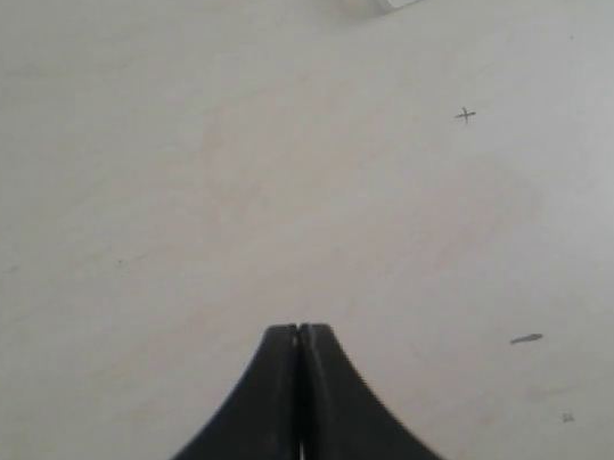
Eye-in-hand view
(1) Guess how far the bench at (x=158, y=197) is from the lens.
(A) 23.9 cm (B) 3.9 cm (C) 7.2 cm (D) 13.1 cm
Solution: A
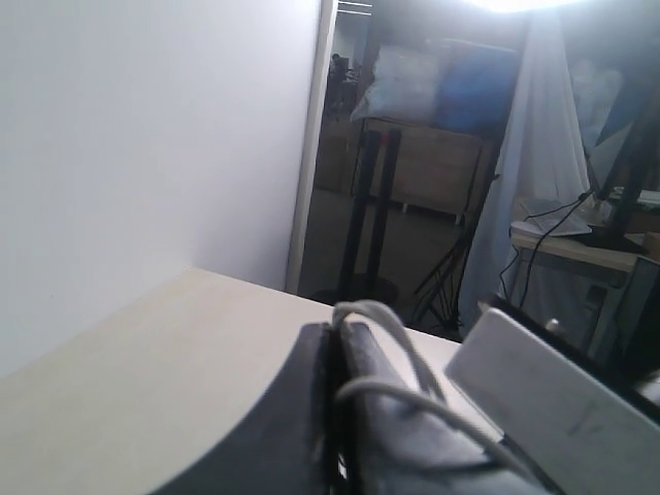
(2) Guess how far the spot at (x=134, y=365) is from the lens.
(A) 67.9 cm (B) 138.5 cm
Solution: A
